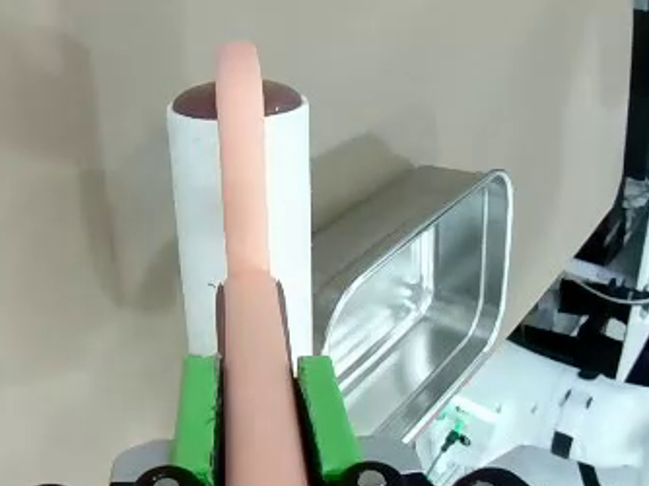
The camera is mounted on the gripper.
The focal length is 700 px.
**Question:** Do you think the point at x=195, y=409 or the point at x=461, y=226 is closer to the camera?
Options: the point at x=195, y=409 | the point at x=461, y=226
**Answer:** the point at x=195, y=409

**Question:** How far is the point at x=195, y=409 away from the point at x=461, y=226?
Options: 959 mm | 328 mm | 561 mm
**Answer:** 328 mm

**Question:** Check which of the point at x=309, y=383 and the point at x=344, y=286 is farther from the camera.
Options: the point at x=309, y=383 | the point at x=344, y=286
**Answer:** the point at x=344, y=286

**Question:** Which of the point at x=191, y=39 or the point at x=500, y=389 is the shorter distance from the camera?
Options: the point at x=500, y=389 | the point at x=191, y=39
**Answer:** the point at x=191, y=39

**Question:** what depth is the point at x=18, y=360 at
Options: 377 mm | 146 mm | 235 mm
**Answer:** 235 mm

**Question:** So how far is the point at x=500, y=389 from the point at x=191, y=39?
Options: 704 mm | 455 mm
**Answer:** 704 mm

